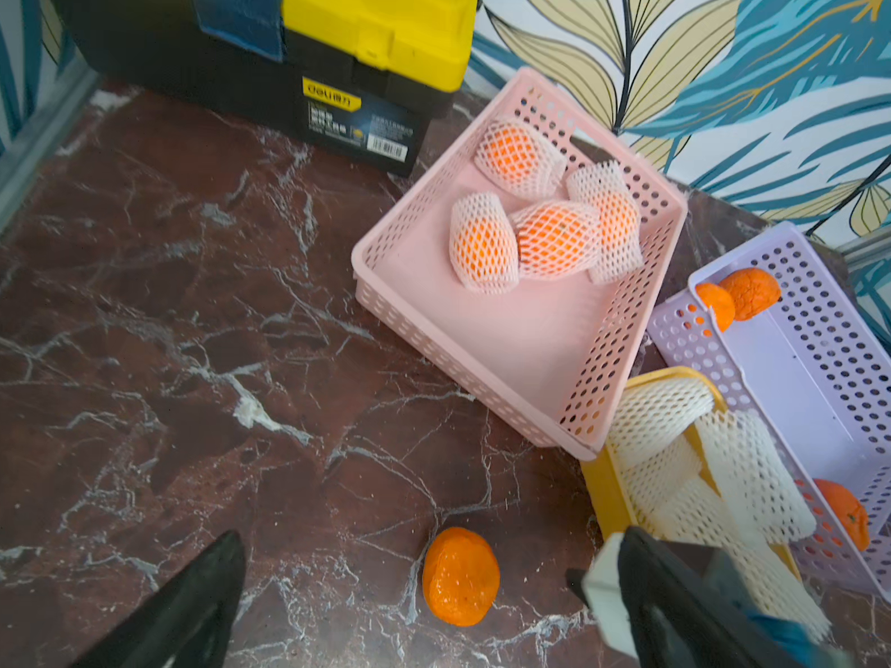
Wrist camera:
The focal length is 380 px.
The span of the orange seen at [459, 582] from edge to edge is 2.4 inches.
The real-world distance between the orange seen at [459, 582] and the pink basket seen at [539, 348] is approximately 9.1 inches.
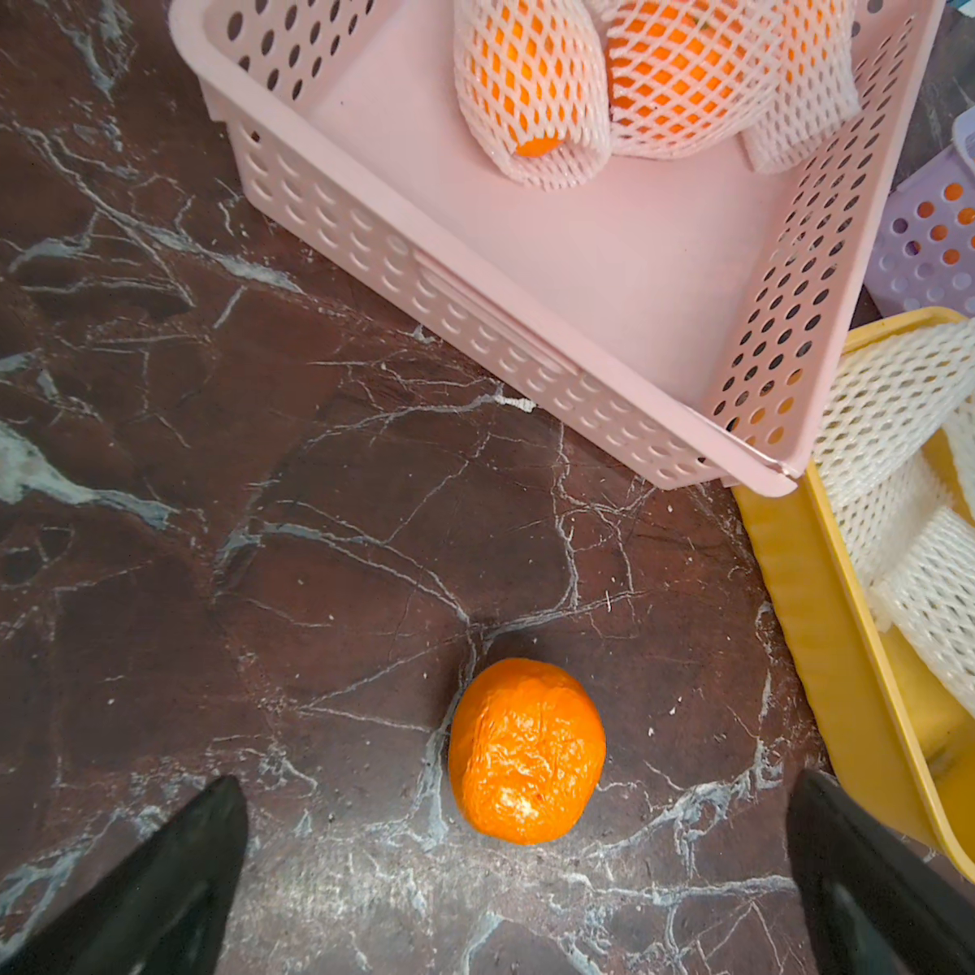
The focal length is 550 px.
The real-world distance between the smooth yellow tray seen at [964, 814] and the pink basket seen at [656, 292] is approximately 11.8 inches.
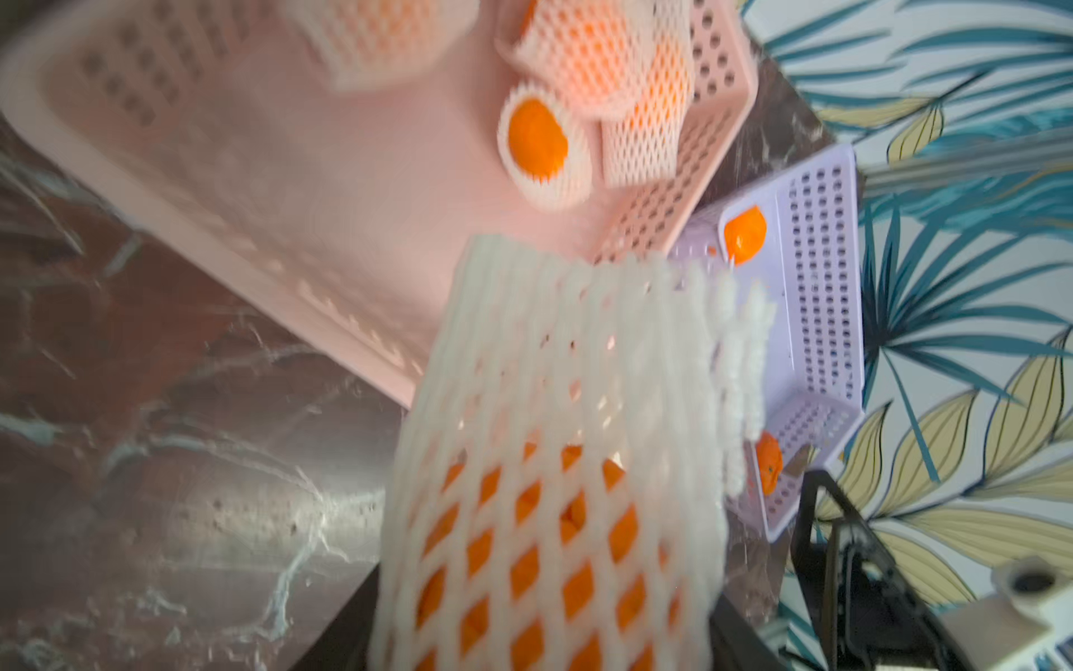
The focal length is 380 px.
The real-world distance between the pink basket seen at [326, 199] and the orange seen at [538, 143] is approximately 5.1 inches.
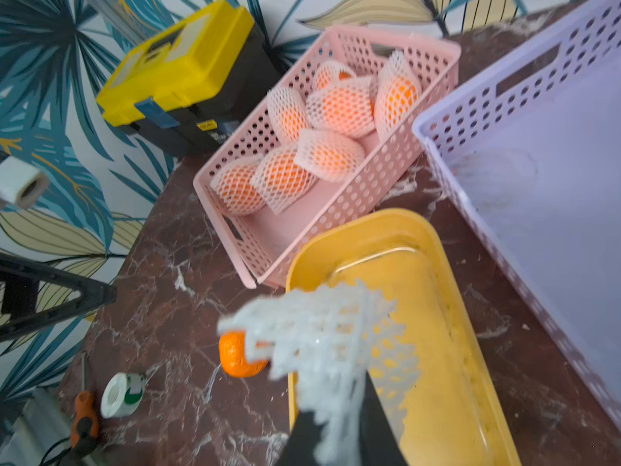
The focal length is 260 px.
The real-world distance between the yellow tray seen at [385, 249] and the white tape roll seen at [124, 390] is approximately 16.9 inches.
